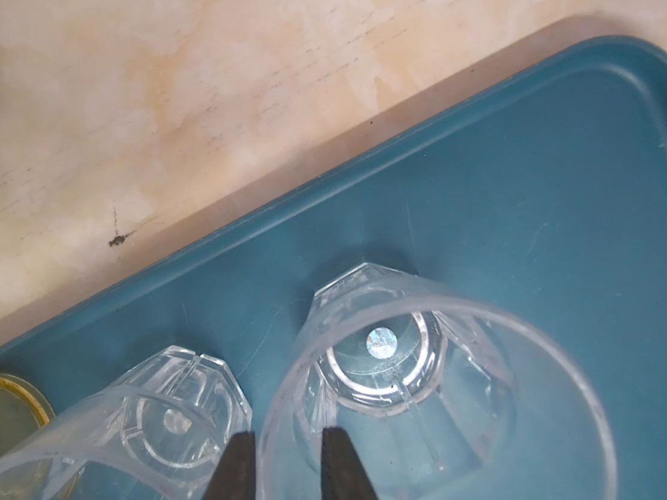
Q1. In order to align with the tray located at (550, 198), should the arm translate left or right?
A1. right

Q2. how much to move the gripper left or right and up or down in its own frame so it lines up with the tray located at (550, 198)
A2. right 4.5 inches / up 0.9 inches

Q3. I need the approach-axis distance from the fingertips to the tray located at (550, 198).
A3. 3.7 inches

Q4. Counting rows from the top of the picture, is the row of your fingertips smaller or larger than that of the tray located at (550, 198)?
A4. larger

